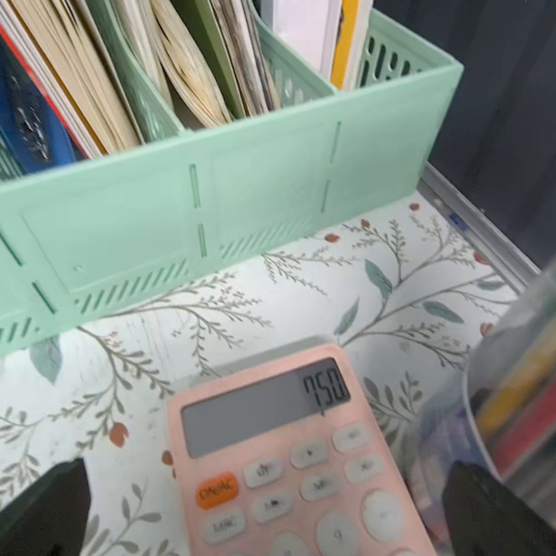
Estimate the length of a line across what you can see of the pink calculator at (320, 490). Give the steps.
Physical size ~ 9.2 cm
Edge pixels: (184, 523), (398, 472)
Size in pixels = sqrt((398 - 184)**2 + (523 - 472)**2) = 220 px
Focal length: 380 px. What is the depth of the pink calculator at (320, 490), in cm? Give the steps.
Distance from the camera = focal length * physical size / size in pixels = 380 * 9.2 / 220 = 15.9 cm
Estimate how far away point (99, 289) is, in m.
0.211
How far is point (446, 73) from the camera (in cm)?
22.2
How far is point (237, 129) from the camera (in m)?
0.184
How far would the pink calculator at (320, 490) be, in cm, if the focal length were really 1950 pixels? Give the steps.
Distance from the camera = focal length * physical size / size in pixels = 1950 * 9.2 / 220 = 81.5 cm
